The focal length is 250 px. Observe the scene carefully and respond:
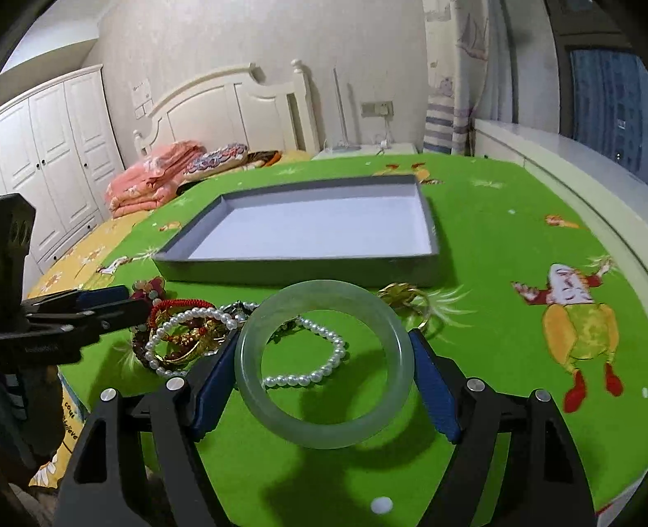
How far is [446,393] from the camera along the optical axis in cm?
6.7

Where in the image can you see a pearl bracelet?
(310, 374)

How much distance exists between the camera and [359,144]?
1313 mm

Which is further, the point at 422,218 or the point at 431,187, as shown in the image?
the point at 431,187

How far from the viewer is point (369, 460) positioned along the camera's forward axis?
98 mm

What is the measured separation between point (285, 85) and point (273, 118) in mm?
220

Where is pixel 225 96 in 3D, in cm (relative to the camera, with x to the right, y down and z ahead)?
(-60.9, -104.1, 123.7)

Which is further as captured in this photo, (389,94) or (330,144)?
(330,144)

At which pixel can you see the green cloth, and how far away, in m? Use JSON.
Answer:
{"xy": [507, 252], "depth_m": 0.197}

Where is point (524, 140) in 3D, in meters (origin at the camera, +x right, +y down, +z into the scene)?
(0.417, -0.259, 0.359)

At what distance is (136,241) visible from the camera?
39.1cm

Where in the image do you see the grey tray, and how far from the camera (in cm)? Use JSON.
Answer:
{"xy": [298, 272], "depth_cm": 20.2}

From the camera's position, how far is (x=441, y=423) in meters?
0.064

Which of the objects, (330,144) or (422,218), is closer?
(422,218)

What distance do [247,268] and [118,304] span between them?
0.113m

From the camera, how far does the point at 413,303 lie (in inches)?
6.95

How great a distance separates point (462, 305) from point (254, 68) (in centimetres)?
161.3

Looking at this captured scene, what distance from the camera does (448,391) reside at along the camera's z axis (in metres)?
0.066

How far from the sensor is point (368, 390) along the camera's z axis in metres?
0.132

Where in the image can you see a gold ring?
(402, 294)

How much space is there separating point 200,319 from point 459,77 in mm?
913
